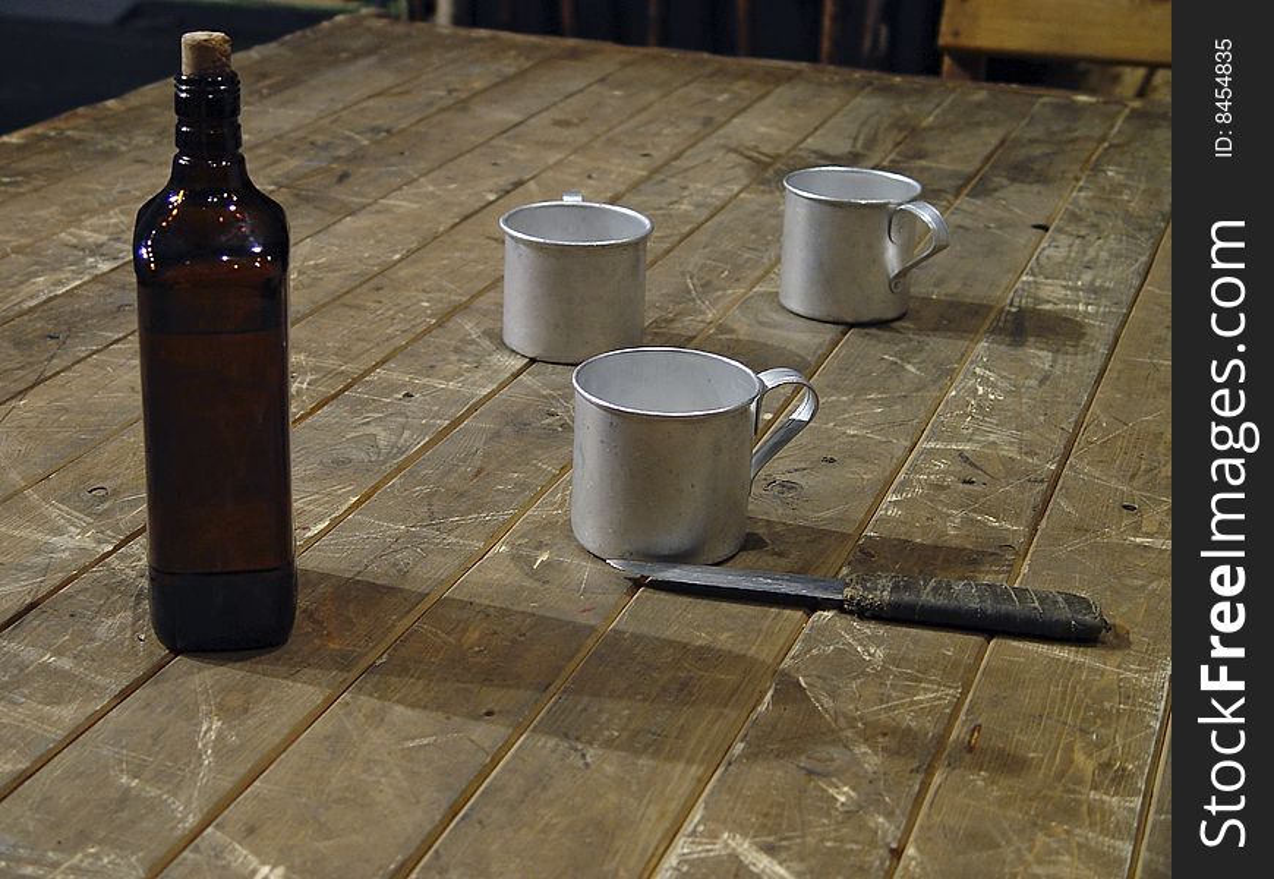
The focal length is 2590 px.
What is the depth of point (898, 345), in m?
1.56
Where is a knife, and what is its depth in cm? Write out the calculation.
Position in the image: (901, 598)
Edges: (611, 563), (1107, 624)
Span in pixels = √((1107 − 611)² + (624 − 563)²) = 500 px
Real span ≈ 23.2 cm
Depth = focal length × real span / span in pixels = 2590 × 23.2 / 500 = 120.2 cm
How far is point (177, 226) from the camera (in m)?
1.08
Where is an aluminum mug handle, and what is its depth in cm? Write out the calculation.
Position in the image: (790, 421)
Edges: (754, 481), (798, 372)
Span in pixels = √((798 − 754)² + (481 − 372)²) = 118 px
Real span ≈ 5.7 cm
Depth = focal length × real span / span in pixels = 2590 × 5.7 / 118 = 125.1 cm
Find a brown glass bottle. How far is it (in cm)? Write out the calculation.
Position in the image: (213, 384)
Edges: (204, 72), (221, 648)
Span in pixels = √((221 − 204)² + (648 − 72)²) = 576 px
Real span ≈ 24.4 cm
Depth = focal length × real span / span in pixels = 2590 × 24.4 / 576 = 109.7 cm
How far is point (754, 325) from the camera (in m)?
1.59
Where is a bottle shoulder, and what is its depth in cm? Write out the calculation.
Position in the image: (208, 226)
Edges: (133, 229), (286, 221)
Span in pixels = √((286 − 133)² + (229 − 221)²) = 153 px
Real span ≈ 6.4 cm
Depth = focal length × real span / span in pixels = 2590 × 6.4 / 153 = 108.3 cm
